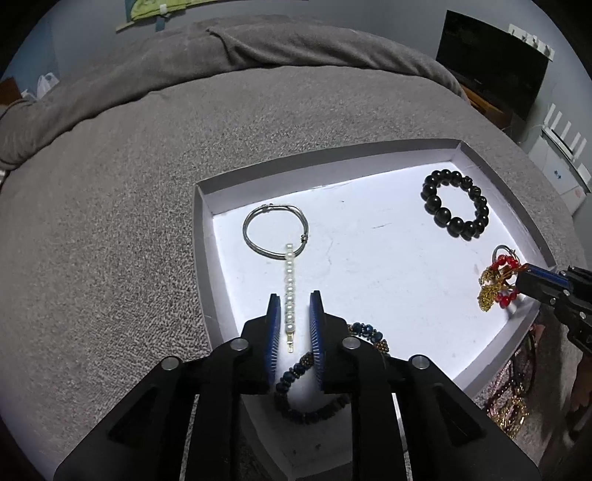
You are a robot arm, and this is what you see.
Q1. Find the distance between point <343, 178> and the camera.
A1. 8 inches

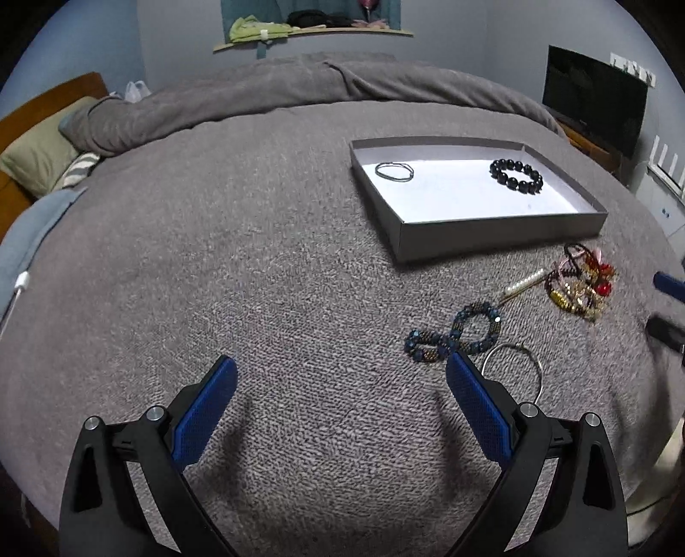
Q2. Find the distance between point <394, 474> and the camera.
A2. 4 inches

